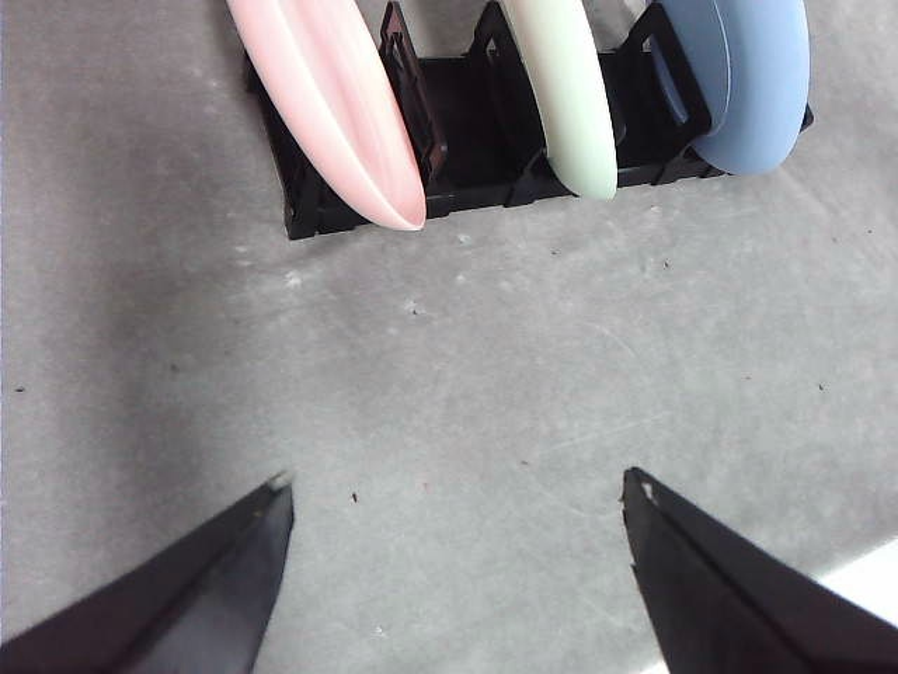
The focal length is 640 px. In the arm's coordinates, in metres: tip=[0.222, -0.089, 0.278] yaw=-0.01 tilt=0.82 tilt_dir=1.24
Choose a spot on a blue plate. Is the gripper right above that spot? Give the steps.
Blue plate: pixel (747, 48)
Going straight down, the gripper lands at: (314, 571)
Offset right in the picture ≈ 0.218 m
Offset up in the picture ≈ 0.291 m
Picture right, in the arm's axes = (cos(yaw), sin(yaw)) = (cos(-0.01), sin(-0.01)) = (1.000, -0.010)
Picture up, in the arm's axes = (-sin(yaw), cos(yaw)) = (0.010, 1.000)
Move = offset right * picture right + offset up * picture up = 0.218 * (1.000, -0.010) + 0.291 * (0.010, 1.000) = (0.221, 0.289) m
New position = tip + move = (0.222, -0.089) + (0.221, 0.289) = (0.443, 0.200) m
Distance to move = sqrt(0.221^2 + 0.289^2) = 0.364 m
Lined up (within 0.02 m)? 0.364 >= 0.02, so no
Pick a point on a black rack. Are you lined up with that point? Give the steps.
Black rack: pixel (469, 108)
Going straight down, the gripper lands at: (314, 571)
Offset right in the picture ≈ 0.083 m
Offset up in the picture ≈ 0.317 m
Picture right, in the arm's axes = (cos(yaw), sin(yaw)) = (cos(-0.01), sin(-0.01)) = (1.000, -0.010)
Picture up, in the arm's axes = (-sin(yaw), cos(yaw)) = (0.010, 1.000)
Move = offset right * picture right + offset up * picture up = 0.083 * (1.000, -0.010) + 0.317 * (0.010, 1.000) = (0.086, 0.316) m
New position = tip + move = (0.222, -0.089) + (0.086, 0.316) = (0.308, 0.227) m
Distance to move = sqrt(0.086^2 + 0.316^2) = 0.327 m
Lined up (within 0.02 m)? 0.327 >= 0.02, so no
